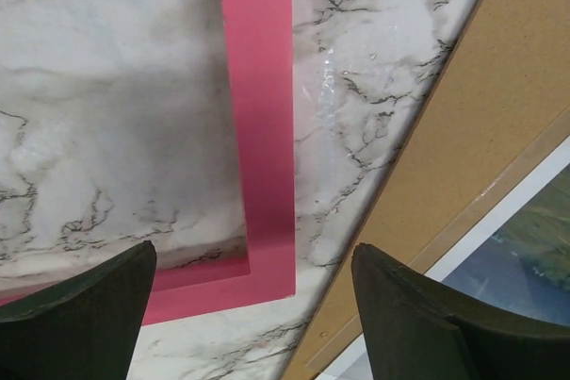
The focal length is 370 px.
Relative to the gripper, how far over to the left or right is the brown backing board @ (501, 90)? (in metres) 0.105 m to the right
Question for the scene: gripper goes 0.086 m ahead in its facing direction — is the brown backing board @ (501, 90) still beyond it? no
